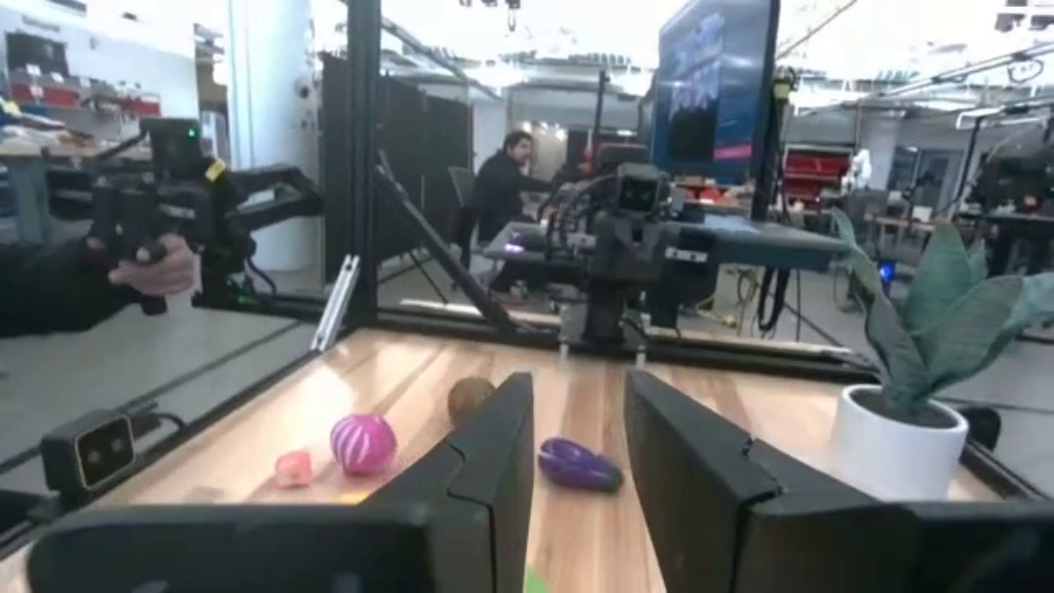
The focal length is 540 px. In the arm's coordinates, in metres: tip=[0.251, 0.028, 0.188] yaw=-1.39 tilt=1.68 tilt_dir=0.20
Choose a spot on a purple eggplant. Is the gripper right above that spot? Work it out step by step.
Purple eggplant: at (577, 468)
Going straight down, the gripper lands: below the image
Offset right in the image ≈ 0.050 m
Offset up in the image ≈ 0.289 m
Image right, in the arm's axes = (cos(yaw), sin(yaw)) = (cos(-1.39), sin(-1.39)) = (0.180, -0.984)
Image up, in the arm's axes = (-sin(yaw), cos(yaw)) = (0.984, 0.180)
Move = offset right × image right + offset up × image up = 0.050 × (0.180, -0.984) + 0.289 × (0.984, 0.180) = (0.293, 0.003) m
New position = tip + move = (0.251, 0.028) + (0.293, 0.003) = (0.544, 0.031) m
Length of the move = √(0.293² + 0.003²) = 0.293 m
Lined up (within 0.02 m)? 0.293 ≥ 0.02, so no
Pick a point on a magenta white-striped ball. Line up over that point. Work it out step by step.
Magenta white-striped ball: at (364, 443)
Going straight down, the gripper lands: below the image
Offset right in the image ≈ -0.120 m
Offset up in the image ≈ 0.277 m
Image right, in the arm's axes = (cos(yaw), sin(yaw)) = (cos(-1.39), sin(-1.39)) = (0.180, -0.984)
Image up, in the arm's axes = (-sin(yaw), cos(yaw)) = (0.984, 0.180)
Move = offset right × image right + offset up × image up = -0.120 × (0.180, -0.984) + 0.277 × (0.984, 0.180) = (0.251, 0.168) m
New position = tip + move = (0.251, 0.028) + (0.251, 0.168) = (0.502, 0.196) m
Length of the move = √(0.251² + 0.168²) = 0.302 m
Lined up to begin with (within 0.02 m)? 0.302 ≥ 0.02, so no
